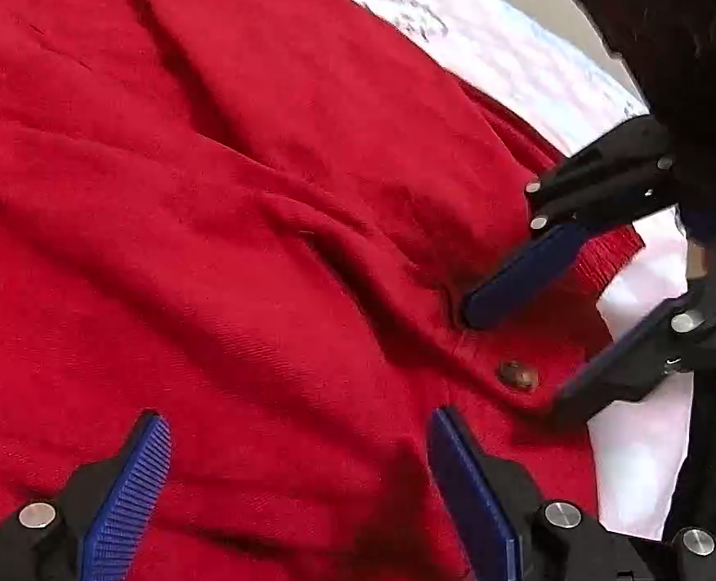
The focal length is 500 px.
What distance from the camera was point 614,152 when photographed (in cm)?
16.9

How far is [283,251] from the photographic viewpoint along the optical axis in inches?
7.41

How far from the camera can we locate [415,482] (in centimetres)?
15.1

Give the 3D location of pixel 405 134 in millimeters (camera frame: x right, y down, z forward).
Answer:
(28, -87, 273)

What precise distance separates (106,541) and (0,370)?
8.6 cm

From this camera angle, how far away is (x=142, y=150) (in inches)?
7.39

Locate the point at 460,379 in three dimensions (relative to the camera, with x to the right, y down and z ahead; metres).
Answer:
(0.038, 0.032, 0.181)

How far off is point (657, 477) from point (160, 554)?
22.5cm

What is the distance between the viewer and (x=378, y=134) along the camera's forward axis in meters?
0.263

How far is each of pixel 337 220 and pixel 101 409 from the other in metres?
0.113

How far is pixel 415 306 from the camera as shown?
187mm

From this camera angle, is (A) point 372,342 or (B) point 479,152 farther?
(B) point 479,152

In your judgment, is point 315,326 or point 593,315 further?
point 593,315

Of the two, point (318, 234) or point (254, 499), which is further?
point (318, 234)

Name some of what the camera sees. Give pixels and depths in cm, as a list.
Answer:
- bed [451,6]: 61.1 cm

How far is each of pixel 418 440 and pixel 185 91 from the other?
0.209 metres

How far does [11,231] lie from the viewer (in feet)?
0.484

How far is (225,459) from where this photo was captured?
0.136m
